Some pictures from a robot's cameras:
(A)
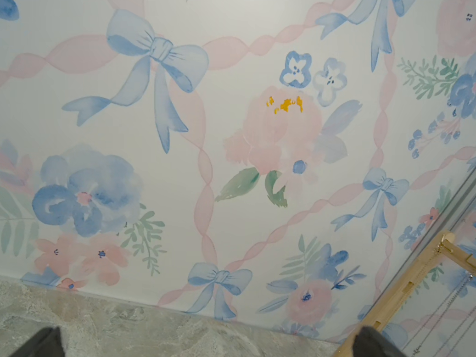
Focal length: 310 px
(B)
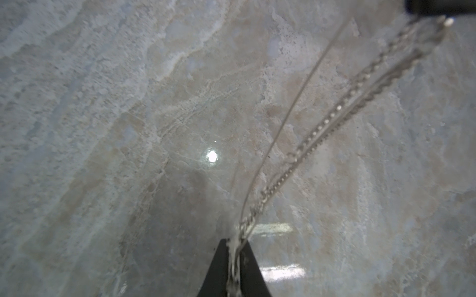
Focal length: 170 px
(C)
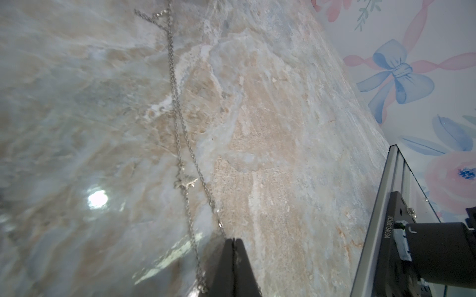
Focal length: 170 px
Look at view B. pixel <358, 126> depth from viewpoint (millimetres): 141
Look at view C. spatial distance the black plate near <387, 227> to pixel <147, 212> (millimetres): 295
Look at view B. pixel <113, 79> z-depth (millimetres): 104
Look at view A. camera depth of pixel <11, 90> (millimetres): 349
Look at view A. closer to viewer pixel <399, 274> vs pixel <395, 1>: pixel <395, 1>
